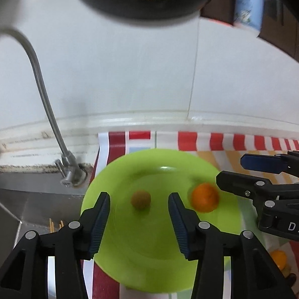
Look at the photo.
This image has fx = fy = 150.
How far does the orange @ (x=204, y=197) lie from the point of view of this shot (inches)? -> About 7.1 inches.
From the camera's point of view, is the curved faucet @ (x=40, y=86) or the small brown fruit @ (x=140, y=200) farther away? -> The more distant is the small brown fruit.
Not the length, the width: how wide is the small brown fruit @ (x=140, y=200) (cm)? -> Around 2.7 centimeters across.
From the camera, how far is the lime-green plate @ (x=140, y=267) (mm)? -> Its depth is about 141 millimeters.
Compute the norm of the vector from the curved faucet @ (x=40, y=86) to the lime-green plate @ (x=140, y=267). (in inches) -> Around 9.4 inches, point to point.
